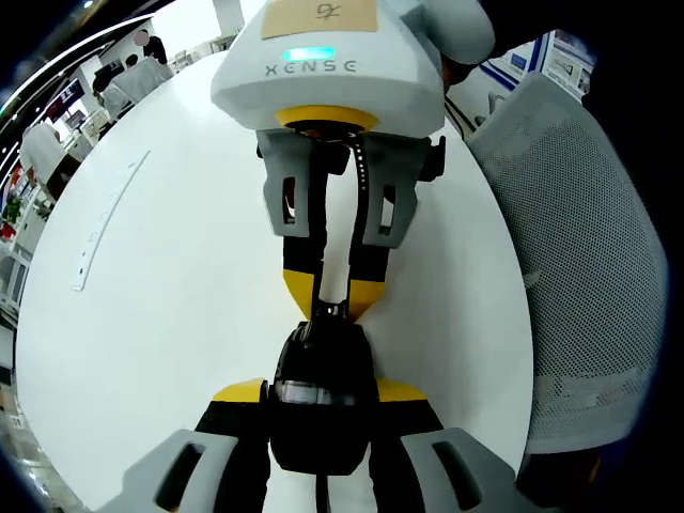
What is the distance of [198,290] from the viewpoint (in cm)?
18.6

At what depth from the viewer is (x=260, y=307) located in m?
0.179

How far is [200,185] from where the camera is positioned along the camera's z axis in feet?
0.796

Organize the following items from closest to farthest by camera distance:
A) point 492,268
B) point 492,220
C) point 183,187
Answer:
point 492,268 → point 492,220 → point 183,187

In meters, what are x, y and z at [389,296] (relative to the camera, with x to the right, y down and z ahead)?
(0.048, 0.020, 0.180)

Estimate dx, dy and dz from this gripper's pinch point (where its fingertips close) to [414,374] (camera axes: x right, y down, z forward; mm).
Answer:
(61, 21, 39)

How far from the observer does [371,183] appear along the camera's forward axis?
0.107m

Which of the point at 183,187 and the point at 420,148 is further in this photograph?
the point at 183,187

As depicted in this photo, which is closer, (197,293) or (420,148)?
(420,148)

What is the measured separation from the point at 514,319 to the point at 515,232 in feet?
0.376

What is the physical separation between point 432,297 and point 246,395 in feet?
0.520

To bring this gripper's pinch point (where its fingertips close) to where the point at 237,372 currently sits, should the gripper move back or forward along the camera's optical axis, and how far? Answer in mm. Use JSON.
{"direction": "forward", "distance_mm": 42}

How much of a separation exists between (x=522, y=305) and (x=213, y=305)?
30.0 cm

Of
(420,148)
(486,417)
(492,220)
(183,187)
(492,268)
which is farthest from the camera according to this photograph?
(183,187)

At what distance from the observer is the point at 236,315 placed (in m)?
0.176

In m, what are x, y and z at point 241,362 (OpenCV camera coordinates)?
(-0.071, 0.072, 0.161)

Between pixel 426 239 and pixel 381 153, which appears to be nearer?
pixel 381 153

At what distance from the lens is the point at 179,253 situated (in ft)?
0.666

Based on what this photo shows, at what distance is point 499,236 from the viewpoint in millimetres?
201

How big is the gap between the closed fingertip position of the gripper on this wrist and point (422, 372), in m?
0.081

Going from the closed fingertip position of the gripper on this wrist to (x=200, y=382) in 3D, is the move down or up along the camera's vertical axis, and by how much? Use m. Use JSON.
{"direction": "down", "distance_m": 0.034}

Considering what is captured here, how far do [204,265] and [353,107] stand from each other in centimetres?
19.7

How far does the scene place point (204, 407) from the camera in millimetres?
144

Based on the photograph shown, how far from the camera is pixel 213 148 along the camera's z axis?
0.278 meters

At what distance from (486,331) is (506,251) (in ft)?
0.320

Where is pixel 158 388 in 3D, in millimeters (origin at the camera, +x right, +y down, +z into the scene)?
(-162, 110, 147)

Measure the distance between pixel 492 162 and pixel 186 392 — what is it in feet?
1.492
